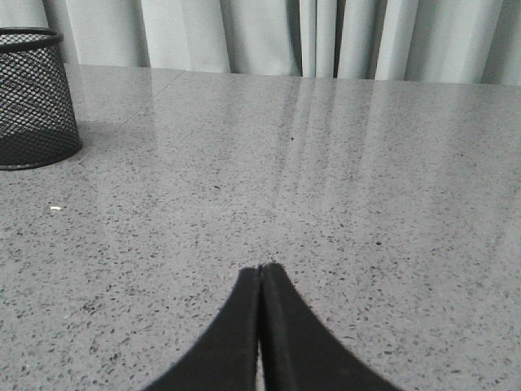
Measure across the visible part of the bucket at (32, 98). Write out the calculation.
True span ≈ 12.2 cm
Edge pixels: (40, 28), (40, 166)
Apparent span = 166 − 28 = 138 px
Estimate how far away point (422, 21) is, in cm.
58.3
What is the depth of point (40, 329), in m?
0.188
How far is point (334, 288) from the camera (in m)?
0.216
